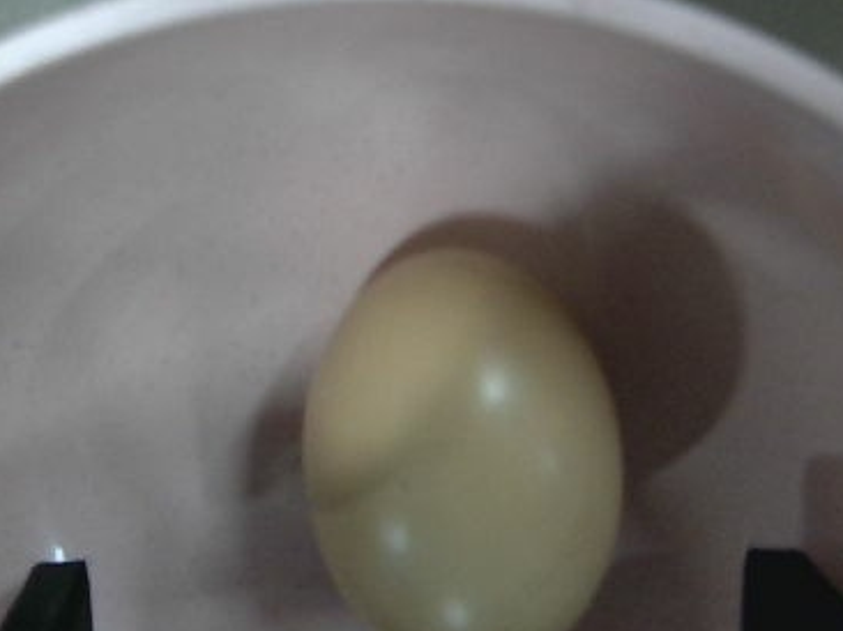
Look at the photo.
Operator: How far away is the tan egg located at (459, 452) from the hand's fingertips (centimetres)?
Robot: Looks like 3.7cm.
